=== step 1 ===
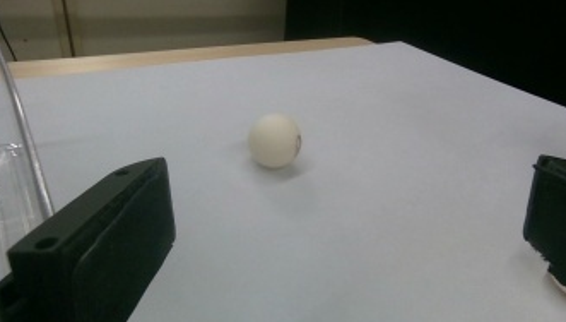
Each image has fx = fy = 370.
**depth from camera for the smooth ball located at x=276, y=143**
About 10.3 in.

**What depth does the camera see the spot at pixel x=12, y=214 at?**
About 8.6 in.

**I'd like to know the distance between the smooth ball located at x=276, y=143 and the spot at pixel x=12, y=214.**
About 6.2 in.

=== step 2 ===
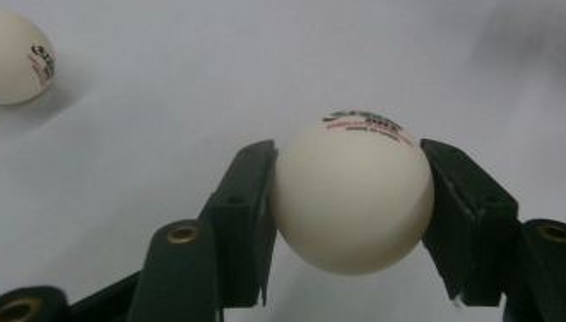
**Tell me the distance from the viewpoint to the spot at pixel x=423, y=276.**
About 6.4 in.

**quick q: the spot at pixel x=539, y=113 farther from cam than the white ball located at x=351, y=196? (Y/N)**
Y.

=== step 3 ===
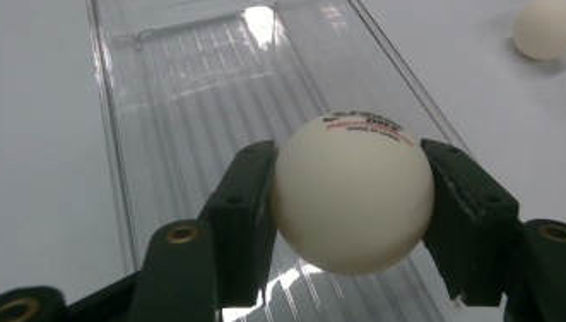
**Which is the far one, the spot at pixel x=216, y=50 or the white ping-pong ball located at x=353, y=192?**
The spot at pixel x=216, y=50.

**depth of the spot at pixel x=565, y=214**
About 6.9 in.

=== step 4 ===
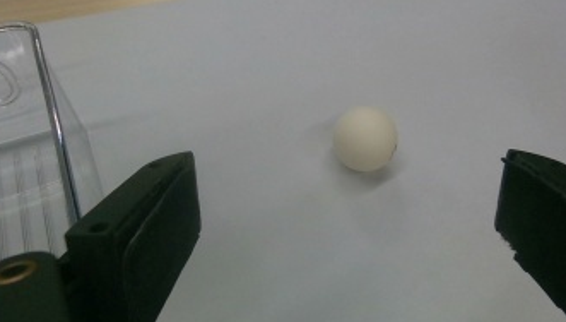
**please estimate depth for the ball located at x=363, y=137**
About 8.3 in.

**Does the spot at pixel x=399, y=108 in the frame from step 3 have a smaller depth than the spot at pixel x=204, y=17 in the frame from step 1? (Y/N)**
Y.

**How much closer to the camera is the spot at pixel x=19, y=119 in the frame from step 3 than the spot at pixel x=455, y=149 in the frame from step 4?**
1.4 in.

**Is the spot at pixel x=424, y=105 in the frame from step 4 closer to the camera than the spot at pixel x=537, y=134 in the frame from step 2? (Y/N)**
N.

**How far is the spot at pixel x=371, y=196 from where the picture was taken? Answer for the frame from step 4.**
About 8.9 in.

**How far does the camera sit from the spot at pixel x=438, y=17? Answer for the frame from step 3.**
About 9.9 in.

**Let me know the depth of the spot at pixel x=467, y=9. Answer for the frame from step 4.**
About 14.2 in.

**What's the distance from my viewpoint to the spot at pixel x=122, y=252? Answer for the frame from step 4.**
About 2.6 in.

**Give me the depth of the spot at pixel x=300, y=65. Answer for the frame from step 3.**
About 9.0 in.

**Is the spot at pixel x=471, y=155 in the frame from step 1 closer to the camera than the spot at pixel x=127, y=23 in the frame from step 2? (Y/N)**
N.

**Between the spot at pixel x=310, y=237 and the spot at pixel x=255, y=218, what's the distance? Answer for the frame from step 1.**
About 1.4 in.

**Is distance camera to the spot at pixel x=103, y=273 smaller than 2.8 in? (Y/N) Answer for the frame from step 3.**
N.

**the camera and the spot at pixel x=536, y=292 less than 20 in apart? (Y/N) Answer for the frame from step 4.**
Y.

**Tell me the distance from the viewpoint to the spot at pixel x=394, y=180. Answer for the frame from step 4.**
About 9.2 in.

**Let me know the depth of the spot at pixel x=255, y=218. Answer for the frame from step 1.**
About 9.3 in.

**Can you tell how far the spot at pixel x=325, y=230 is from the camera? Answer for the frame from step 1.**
About 9.2 in.

